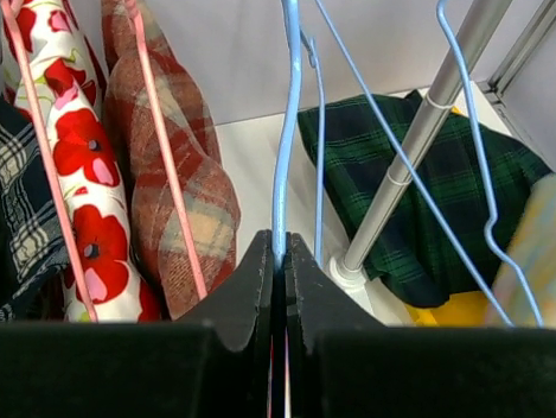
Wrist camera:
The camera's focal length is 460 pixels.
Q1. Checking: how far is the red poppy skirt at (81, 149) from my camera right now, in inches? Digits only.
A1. 12.5

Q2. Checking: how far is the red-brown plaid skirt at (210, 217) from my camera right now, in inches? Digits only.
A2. 12.4

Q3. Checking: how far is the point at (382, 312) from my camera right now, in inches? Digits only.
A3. 24.3

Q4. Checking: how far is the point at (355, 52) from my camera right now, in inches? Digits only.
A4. 27.2

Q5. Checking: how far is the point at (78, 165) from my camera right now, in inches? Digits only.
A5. 12.3

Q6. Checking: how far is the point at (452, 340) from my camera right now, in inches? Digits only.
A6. 1.3

